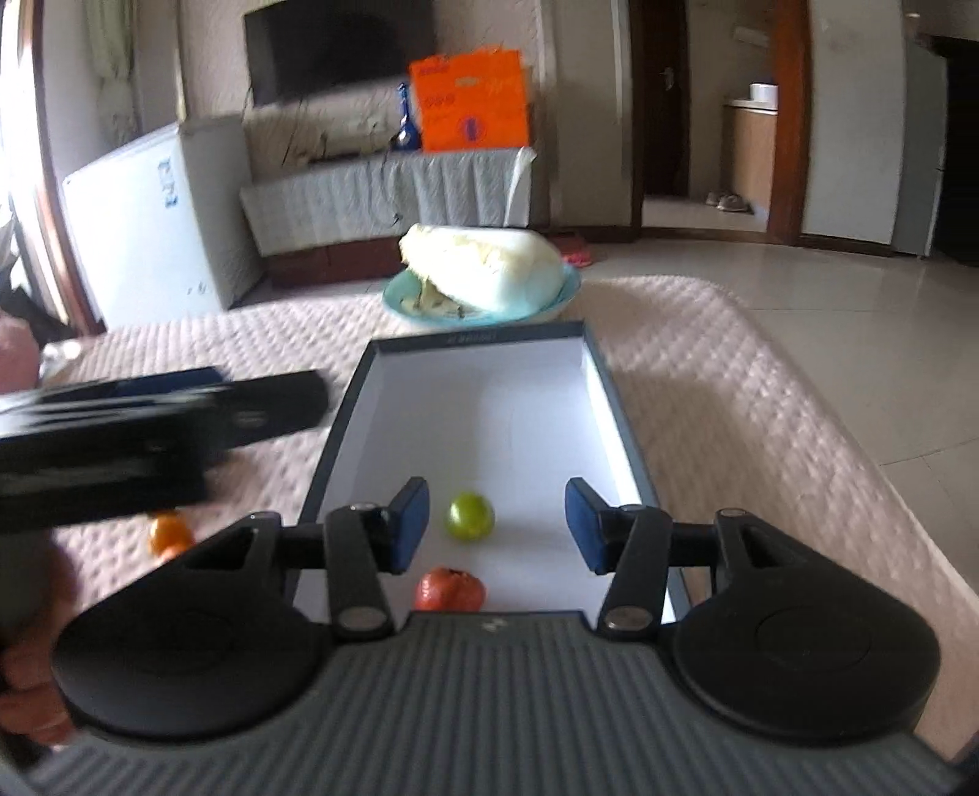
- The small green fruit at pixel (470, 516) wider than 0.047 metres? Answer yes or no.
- No
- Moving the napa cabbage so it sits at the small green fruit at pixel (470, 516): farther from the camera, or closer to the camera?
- Closer
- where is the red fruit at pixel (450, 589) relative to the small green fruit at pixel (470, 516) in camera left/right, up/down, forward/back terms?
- 0.004 metres to the left, then 0.012 metres down, then 0.062 metres back
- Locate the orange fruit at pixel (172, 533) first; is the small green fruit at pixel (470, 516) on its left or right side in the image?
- Right
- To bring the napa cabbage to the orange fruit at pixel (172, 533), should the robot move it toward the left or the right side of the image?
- Left
